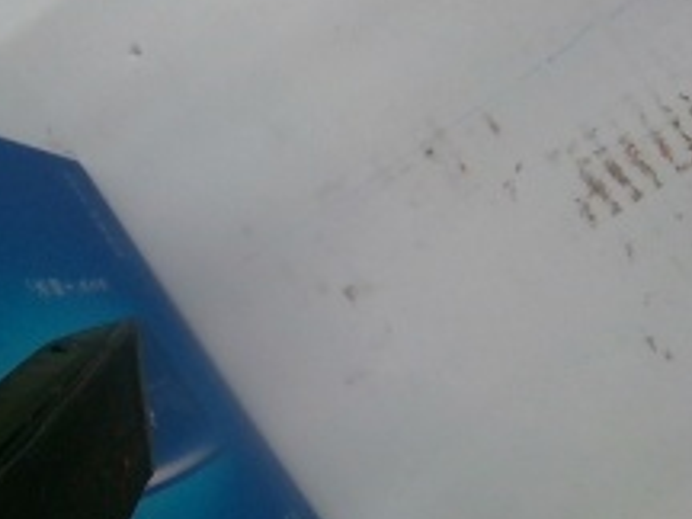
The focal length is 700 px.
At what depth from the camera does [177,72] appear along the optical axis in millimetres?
346

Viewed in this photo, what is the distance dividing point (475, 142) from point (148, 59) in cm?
16.3

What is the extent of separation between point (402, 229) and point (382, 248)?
0.013 meters

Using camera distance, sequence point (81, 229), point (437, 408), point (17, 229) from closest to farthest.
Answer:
point (17, 229)
point (81, 229)
point (437, 408)

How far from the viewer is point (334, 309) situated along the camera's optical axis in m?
0.341

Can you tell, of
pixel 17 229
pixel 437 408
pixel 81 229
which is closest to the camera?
pixel 17 229

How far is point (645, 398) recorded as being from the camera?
0.333m

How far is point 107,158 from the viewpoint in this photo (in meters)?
0.350

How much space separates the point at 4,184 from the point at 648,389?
298mm

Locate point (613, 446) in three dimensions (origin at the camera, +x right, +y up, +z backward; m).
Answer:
(0.132, -0.093, -0.333)

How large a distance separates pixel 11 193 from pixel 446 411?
21.3 centimetres

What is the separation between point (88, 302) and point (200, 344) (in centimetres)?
8.6

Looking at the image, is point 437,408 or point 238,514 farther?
point 437,408

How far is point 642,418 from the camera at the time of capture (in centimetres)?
33.3

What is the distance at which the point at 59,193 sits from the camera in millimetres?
305

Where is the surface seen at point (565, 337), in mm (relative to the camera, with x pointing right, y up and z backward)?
(109, -39, -338)

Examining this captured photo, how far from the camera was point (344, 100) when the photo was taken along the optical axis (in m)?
0.339

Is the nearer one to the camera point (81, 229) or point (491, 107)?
point (81, 229)

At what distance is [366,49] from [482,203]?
0.092 metres

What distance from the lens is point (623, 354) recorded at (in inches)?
13.22

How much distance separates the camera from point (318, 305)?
34.2 cm

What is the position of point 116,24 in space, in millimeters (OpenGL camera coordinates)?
(-111, 114, -349)
